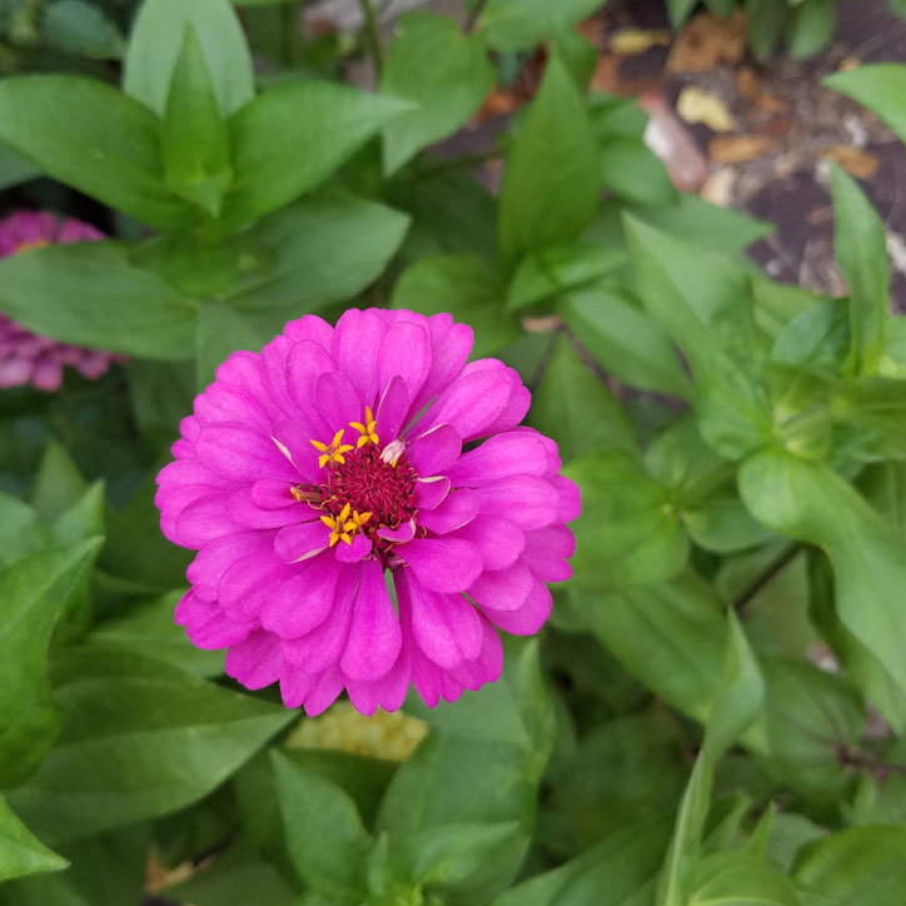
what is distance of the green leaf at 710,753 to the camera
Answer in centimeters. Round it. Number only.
27
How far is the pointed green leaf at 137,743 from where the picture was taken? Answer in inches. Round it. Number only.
11
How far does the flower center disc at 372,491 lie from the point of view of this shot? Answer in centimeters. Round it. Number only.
24
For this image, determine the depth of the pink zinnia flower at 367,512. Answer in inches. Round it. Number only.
10
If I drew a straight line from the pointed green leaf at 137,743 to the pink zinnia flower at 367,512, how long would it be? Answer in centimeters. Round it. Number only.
9
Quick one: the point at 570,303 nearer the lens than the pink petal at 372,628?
Nope
